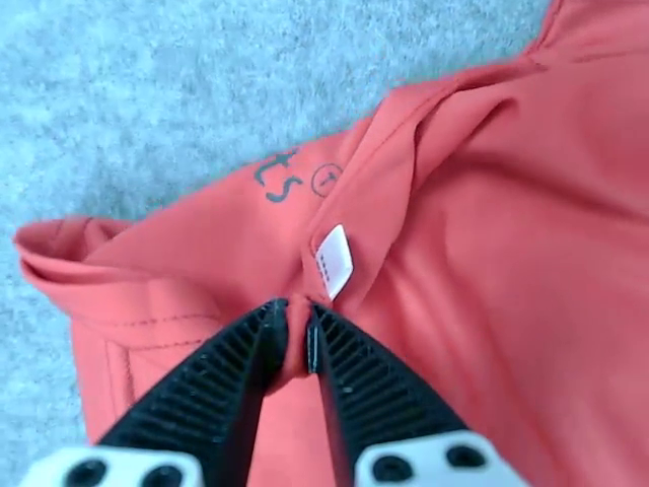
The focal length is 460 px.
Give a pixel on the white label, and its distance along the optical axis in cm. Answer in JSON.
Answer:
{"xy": [335, 262], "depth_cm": 14.1}

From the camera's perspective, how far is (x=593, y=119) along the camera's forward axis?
0.14 m

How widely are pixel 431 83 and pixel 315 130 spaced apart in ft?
0.13

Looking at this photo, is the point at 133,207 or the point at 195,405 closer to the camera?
the point at 195,405

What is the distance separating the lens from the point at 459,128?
14.1cm

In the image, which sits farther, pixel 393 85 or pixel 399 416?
pixel 393 85

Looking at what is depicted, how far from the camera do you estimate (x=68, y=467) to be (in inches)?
2.72

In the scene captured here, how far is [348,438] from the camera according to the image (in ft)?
0.27

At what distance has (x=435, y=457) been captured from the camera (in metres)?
0.07

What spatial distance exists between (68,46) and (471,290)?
15.2cm

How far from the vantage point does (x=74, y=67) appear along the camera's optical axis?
0.486ft

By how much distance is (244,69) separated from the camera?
0.15 meters

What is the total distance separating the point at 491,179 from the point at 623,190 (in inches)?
1.56

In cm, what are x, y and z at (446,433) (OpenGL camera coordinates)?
(2.3, -3.4, -8.0)

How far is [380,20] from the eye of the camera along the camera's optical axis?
0.485 ft

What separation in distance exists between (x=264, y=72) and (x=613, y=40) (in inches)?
4.30

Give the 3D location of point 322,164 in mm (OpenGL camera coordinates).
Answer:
(3, 24, -148)
